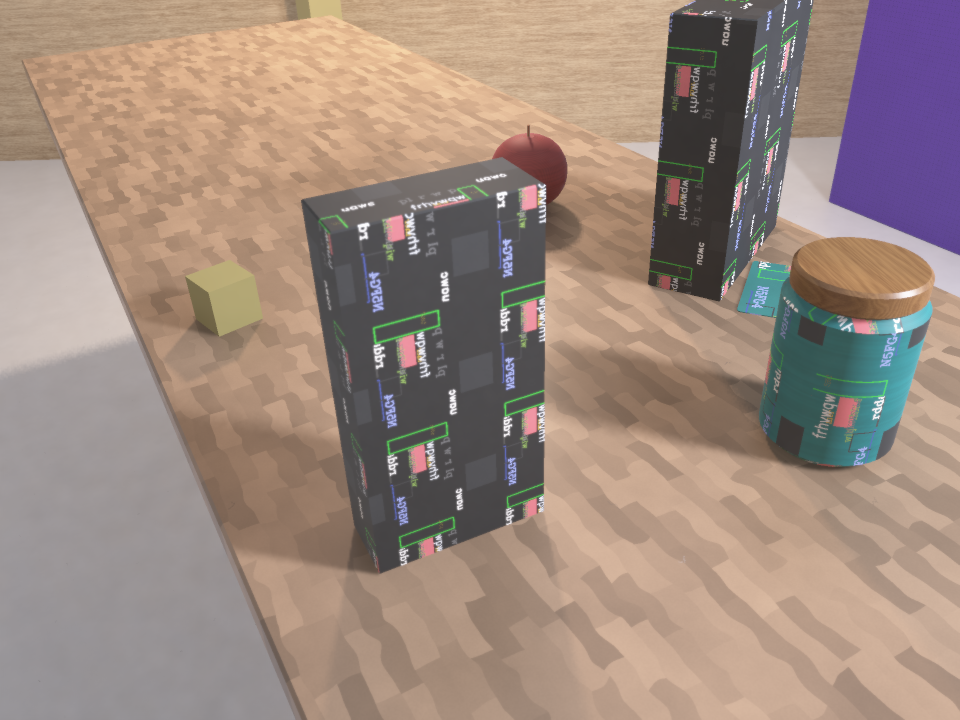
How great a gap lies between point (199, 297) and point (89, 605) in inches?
33.07

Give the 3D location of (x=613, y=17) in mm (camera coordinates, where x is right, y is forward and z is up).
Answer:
(416, 2624, 1068)

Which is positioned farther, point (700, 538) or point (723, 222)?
point (723, 222)

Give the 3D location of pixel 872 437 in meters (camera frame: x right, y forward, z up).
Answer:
(0.211, 0.452, -0.042)

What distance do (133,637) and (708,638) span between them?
104.2cm

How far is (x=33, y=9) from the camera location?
8.686 feet

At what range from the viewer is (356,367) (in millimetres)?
350

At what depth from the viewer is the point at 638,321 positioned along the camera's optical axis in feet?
2.00

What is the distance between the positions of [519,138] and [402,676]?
1.708 feet

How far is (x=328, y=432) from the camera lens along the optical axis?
0.51 metres

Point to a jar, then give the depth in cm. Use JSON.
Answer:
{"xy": [845, 349], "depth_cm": 42.4}

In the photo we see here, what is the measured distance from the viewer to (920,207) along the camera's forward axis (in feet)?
6.95

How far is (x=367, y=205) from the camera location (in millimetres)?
335

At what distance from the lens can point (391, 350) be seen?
354 millimetres

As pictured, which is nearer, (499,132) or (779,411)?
(779,411)

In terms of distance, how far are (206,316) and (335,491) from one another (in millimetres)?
217

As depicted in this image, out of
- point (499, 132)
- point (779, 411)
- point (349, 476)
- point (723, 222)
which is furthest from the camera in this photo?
point (499, 132)

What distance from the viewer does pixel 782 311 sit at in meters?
0.45
